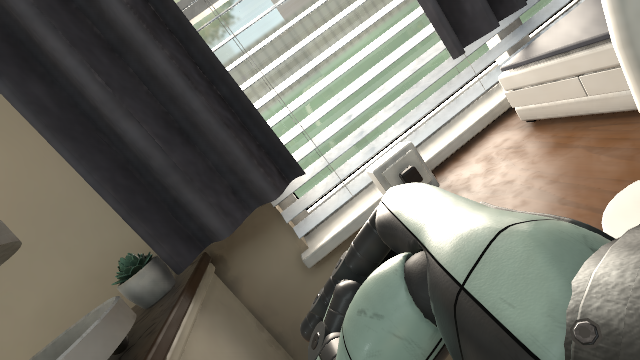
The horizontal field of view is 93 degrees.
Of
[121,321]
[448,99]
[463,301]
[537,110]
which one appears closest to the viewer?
[463,301]

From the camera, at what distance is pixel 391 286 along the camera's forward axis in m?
0.085

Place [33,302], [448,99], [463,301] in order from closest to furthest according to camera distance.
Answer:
[463,301] → [33,302] → [448,99]

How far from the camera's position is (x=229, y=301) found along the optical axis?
674mm

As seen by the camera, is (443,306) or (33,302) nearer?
(443,306)

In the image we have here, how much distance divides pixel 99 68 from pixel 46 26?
0.087 meters

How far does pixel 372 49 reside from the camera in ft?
2.270

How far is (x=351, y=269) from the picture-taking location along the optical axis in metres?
0.149

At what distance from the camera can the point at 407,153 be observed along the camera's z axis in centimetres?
64.2

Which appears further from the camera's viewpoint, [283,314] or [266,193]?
[283,314]

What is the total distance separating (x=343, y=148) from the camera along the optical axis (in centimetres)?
71.2

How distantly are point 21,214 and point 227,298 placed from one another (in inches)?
18.41

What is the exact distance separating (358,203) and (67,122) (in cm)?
63.1

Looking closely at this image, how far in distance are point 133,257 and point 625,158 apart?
79.4cm

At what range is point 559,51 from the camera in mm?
508

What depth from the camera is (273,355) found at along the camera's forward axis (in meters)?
0.682

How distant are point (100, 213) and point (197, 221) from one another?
253 millimetres

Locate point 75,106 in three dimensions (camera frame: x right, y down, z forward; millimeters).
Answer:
(-446, -134, 552)

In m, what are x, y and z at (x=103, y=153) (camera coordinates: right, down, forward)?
(-0.394, -0.048, 0.551)

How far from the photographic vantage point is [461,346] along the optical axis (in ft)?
0.209

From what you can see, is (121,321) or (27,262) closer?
(121,321)

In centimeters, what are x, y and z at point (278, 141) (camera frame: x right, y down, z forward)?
(-8.2, -7.6, 59.7)

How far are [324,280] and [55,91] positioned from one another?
68.2cm
